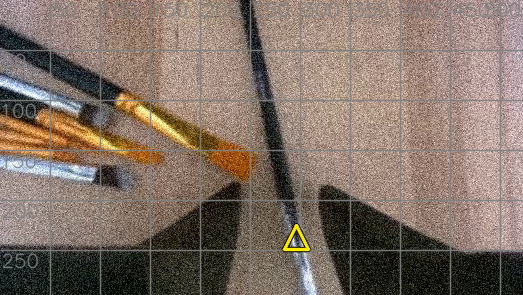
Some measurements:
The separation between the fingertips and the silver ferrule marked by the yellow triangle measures 0.02 m.
